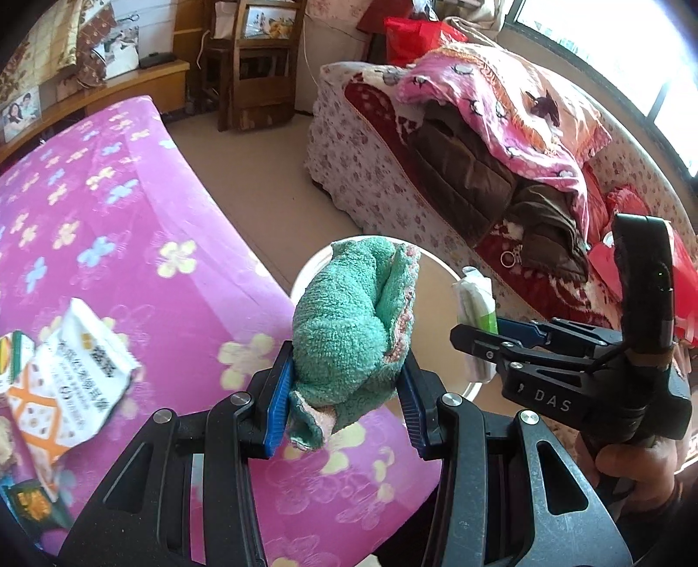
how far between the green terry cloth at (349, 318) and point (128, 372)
Roughly 14.3cm in a straight line.
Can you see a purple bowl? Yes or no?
no
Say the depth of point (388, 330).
It's 11.0cm away.
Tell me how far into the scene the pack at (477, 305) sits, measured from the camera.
It's 16.4cm away.
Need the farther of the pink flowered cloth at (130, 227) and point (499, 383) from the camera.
Point (499, 383), by depth.
